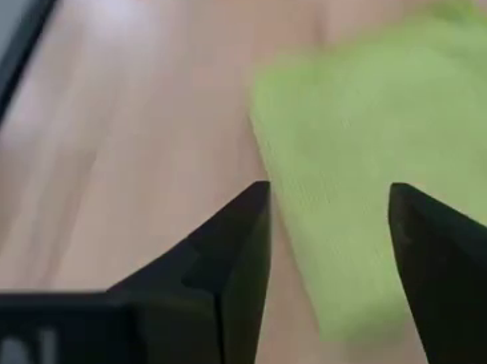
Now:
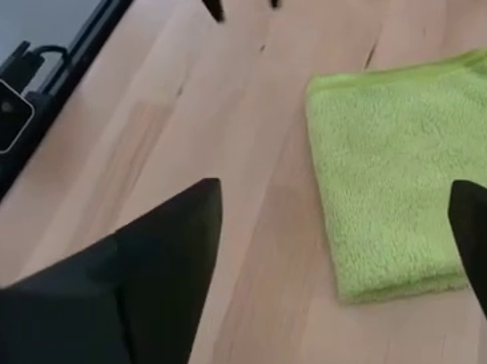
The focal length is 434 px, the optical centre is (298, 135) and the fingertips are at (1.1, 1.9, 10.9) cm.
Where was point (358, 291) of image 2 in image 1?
[342, 327]
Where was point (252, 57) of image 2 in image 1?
[185, 65]
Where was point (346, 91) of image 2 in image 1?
[296, 81]
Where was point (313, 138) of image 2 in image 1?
[264, 149]
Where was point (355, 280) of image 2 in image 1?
[338, 315]
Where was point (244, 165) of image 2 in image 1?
[188, 198]
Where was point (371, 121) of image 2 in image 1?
[331, 112]
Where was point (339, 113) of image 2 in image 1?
[291, 111]
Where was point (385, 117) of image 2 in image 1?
[346, 103]
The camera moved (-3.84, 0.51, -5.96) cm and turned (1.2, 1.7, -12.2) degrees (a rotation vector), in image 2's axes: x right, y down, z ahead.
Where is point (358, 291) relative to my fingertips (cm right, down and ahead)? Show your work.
Match in image 1: (342, 327)
Lens distortion: small
Without the rotation = (342, 327) rotated by (-1.2, -1.7, 12.2) degrees = (287, 341)
Parallax in x = 287 - 358 = -71 px
Pixels from centre = 287 - 298 = -11 px
Depth = (focal length * move right - pixels from centre * move ahead) / parallax = (434 * (-3.84) - (-11) * (-5.96)) / (-71) = (-1666.56 - 65.56) / (-71) = -1732.12 / (-71) = 24.4 cm
Right of the camera = (x - centre x) * depth / focal length = (358 - 298) * 24.4 / 434 = 3.4 cm
Down from the camera = (y - centre y) * depth / focal length = (291 - 135) * 24.4 / 434 = 8.8 cm
Offset = (right, down, depth) - fingertips = (3.4, 8.8, 24.4) - (1.1, 1.9, 10.9) = (2.3, 6.9, 13.5) cm
Is that point where the fingertips would close? no
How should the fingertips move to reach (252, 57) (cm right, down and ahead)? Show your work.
Match in image 1: (185, 65)
Lens distortion: small
Without the rotation = (185, 65) rotated by (-1.2, -1.7, 12.2) degrees = (188, 50)
Parallax in x = 188 - 252 = -64 px
Pixels from centre = 188 - 298 = -110 px
Depth = (focal length * move right - pixels from centre * move ahead) / parallax = (434 * (-3.84) - (-110) * (-5.96)) / (-64) = (-1666.56 - 655.6) / (-64) = -2322.16 / (-64) = 36.3 cm
Right of the camera = (x - centre x) * depth / focal length = (252 - 298) * 36.3 / 434 = -3.8 cm
Down from the camera = (y - centre y) * depth / focal length = (57 - 135) * 36.3 / 434 = -6.5 cm
Offset = (right, down, depth) - fingertips = (-3.8, -6.5, 36.3) - (1.1, 1.9, 10.9) = (-4.9, -8.4, 25.4) cm
Is that point where the fingertips would close? no
